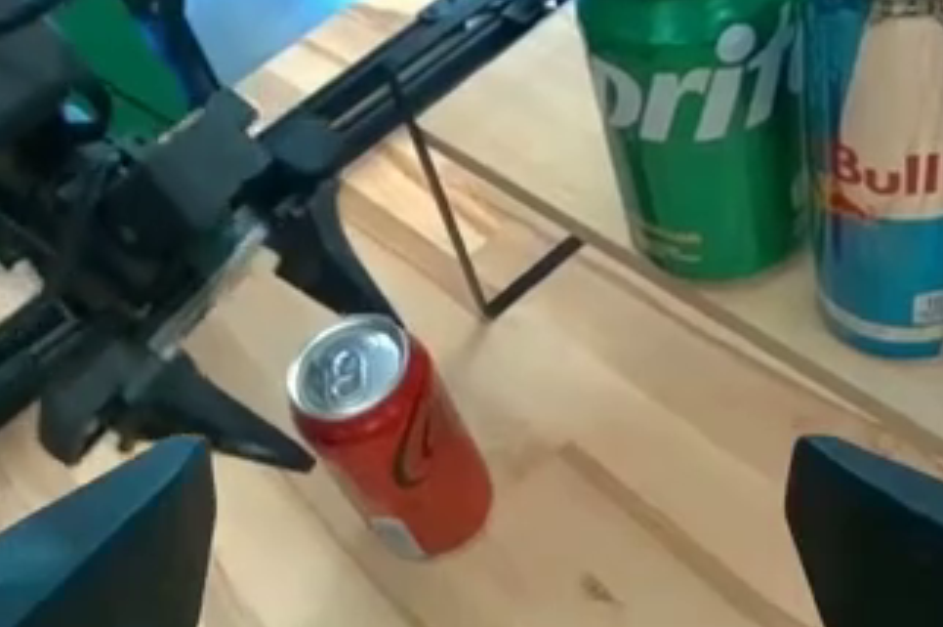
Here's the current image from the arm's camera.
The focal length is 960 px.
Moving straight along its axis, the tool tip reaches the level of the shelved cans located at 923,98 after 13 cm.
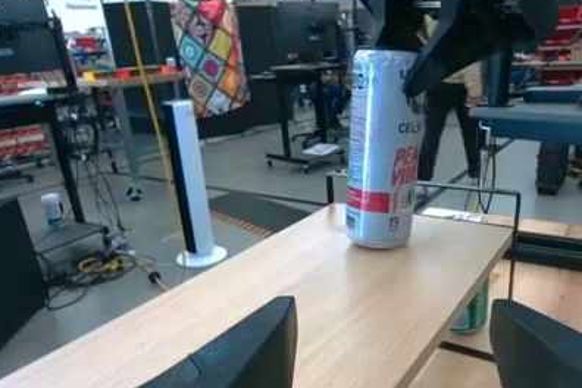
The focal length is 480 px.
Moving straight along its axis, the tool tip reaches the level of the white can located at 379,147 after 26 cm.
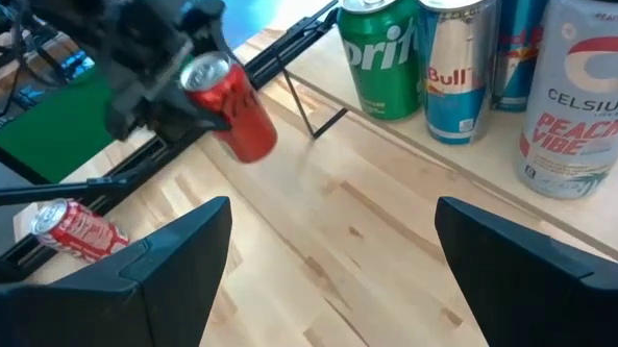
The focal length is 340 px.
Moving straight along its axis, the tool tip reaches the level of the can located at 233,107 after 24 cm.
